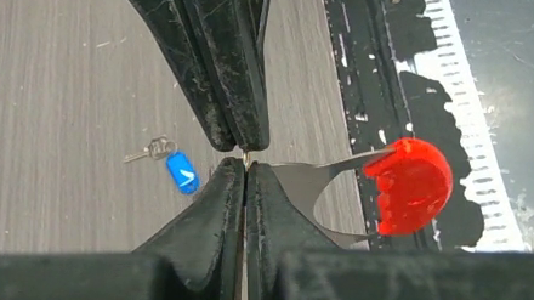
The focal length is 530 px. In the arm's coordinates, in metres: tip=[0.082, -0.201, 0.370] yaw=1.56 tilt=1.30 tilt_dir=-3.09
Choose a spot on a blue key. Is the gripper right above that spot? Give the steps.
Blue key: at (177, 163)
Going straight down, the gripper lands at: (242, 169)
Offset right in the image ≈ -0.152 m
Offset up in the image ≈ 0.124 m
Image right, in the arm's axes = (cos(yaw), sin(yaw)) = (cos(1.56), sin(1.56)) = (0.011, 1.000)
Image up, in the arm's axes = (-sin(yaw), cos(yaw)) = (-1.000, 0.011)
Move = offset right * image right + offset up * image up = -0.152 * (0.011, 1.000) + 0.124 * (-1.000, 0.011) = (-0.126, -0.151) m
Target = tip + move = (0.082, -0.201) + (-0.126, -0.151) = (-0.044, -0.352) m
Distance to move = sqrt((-0.126)^2 + (-0.151)^2) = 0.197 m
Lined up (within 0.02 m)? 0.197 >= 0.02, so no
